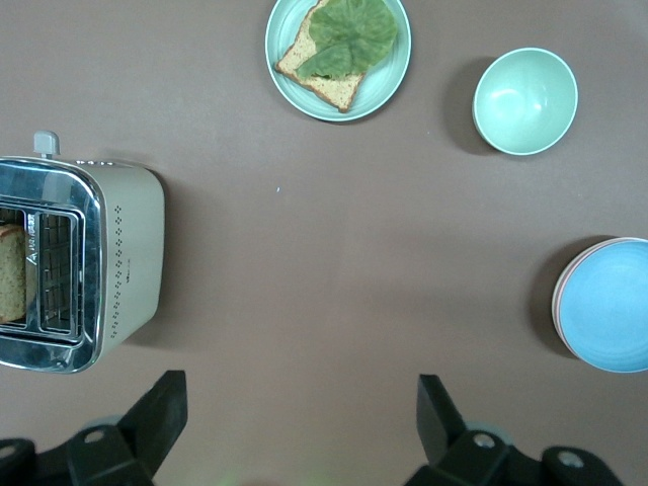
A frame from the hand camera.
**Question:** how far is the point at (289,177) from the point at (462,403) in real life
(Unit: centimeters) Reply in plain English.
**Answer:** The point at (462,403) and the point at (289,177) sit about 46.1 cm from each other.

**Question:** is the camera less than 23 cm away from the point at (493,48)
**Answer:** no

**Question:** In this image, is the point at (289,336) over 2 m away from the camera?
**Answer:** no

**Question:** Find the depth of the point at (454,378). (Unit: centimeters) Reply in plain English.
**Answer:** The depth of the point at (454,378) is 63.7 cm.

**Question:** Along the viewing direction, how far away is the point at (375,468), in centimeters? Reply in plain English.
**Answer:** The point at (375,468) has a depth from the camera of 66.9 cm.

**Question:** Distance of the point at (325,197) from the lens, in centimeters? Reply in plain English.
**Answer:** From the lens, the point at (325,197) is about 59.0 cm away.

